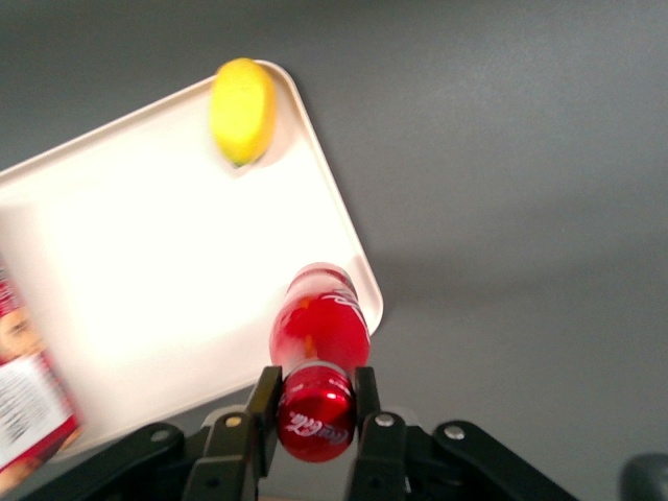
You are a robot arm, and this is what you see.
**Question:** Of the cream-white tray at pixel (146, 271) and the coke bottle at pixel (319, 334), which is a longer way from the camera?
**Answer:** cream-white tray

**Question:** What does the yellow lemon-like fruit at pixel (243, 110) measure across? Report lengths in meters.
**Answer:** 0.051

**Question:** How long is the yellow lemon-like fruit at pixel (243, 110) in reality? Report lengths in meters.
**Answer:** 0.081

**Question:** Compute the depth of the yellow lemon-like fruit at pixel (243, 110) in camera coordinates. Report lengths in meters.
**Answer:** 0.300

